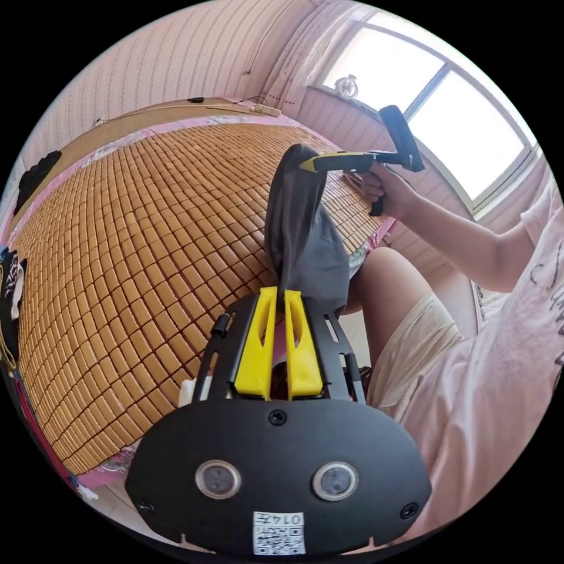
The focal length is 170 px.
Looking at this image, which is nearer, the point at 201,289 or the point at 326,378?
the point at 326,378

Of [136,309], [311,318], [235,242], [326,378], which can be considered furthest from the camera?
[235,242]

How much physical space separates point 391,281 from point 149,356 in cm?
52.9

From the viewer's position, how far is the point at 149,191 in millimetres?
294

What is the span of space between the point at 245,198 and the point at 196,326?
323mm

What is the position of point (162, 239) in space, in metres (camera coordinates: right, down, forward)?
(-0.240, -0.094, 0.267)

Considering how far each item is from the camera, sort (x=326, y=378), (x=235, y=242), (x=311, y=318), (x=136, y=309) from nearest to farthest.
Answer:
1. (x=326, y=378)
2. (x=311, y=318)
3. (x=136, y=309)
4. (x=235, y=242)

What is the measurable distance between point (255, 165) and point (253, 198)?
0.630 ft

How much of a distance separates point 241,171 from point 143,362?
0.535 m

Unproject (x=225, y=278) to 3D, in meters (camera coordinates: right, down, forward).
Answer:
(-0.105, -0.016, 0.285)

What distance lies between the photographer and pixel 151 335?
0.655ft

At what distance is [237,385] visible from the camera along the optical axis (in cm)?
6.0

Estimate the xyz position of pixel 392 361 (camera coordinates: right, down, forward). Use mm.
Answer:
(209, 142, 258)

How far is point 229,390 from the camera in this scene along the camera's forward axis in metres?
0.058

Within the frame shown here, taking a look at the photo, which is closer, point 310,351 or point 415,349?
point 310,351

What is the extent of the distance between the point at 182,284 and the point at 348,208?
0.574 metres

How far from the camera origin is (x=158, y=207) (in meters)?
0.290

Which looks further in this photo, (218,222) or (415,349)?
(218,222)

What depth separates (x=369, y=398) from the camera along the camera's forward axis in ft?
0.896

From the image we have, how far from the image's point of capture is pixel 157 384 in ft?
0.573

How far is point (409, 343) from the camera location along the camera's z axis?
25.2 cm

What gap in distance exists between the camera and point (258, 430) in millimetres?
41

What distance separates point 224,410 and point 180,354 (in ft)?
0.715
